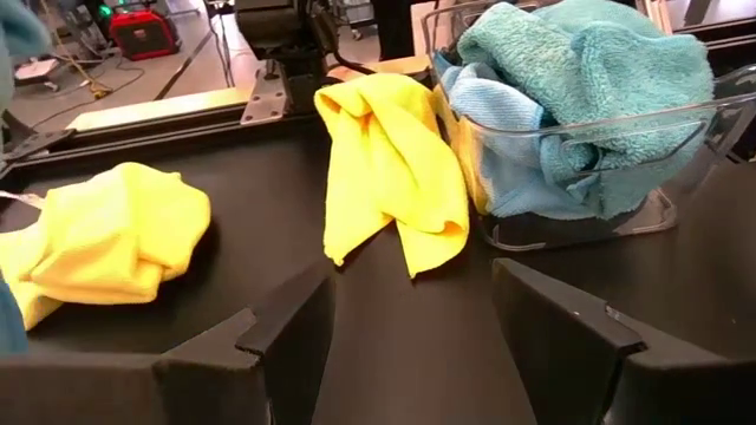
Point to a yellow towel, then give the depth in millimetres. column 396, row 167, 328 millimeters
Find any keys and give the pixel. Keys not found.
